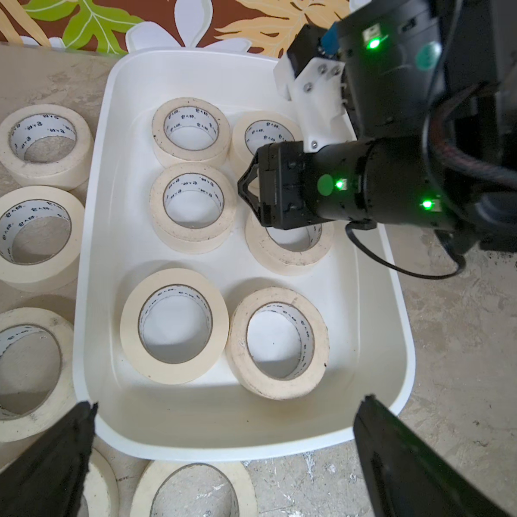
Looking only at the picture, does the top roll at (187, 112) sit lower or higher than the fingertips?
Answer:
higher
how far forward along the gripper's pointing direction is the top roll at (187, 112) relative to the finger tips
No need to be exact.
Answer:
42 centimeters
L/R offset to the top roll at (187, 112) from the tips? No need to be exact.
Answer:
left by 7 centimeters
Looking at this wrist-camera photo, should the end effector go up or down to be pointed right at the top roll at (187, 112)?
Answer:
up
